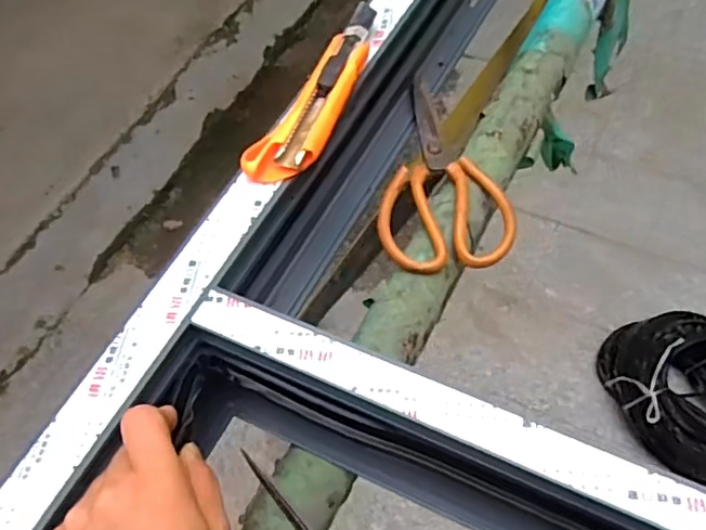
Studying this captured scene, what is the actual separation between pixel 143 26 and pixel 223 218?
7.590ft

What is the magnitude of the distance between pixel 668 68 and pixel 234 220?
2.232m

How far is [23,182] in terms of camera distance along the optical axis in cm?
200.2

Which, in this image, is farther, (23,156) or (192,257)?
(23,156)

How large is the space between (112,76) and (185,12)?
0.426 metres

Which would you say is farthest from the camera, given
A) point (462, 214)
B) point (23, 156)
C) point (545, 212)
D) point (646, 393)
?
point (23, 156)

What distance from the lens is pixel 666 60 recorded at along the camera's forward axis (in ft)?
7.438

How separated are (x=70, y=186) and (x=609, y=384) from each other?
167.1 centimetres

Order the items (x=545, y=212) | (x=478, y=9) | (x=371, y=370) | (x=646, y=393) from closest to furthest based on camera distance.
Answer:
(x=371, y=370), (x=478, y=9), (x=646, y=393), (x=545, y=212)

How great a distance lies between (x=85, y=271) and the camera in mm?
1844

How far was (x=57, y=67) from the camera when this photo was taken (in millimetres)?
2312

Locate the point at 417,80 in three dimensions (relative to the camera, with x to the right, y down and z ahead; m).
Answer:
(0.057, -0.159, 0.576)

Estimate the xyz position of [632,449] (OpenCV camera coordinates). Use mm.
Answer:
(656, 432, 1404)

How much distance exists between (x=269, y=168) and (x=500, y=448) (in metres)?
0.240

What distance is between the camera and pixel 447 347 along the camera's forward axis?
1.680m

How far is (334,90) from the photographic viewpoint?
462mm

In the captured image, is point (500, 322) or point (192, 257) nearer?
point (192, 257)

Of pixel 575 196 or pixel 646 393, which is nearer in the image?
pixel 646 393

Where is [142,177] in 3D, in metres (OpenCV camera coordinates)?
(-0.670, -0.269, 2.065)

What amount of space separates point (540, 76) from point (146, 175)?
171.5cm

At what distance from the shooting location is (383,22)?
52.3 cm

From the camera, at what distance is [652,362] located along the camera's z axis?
54.36 inches

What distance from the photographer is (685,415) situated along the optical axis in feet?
4.499
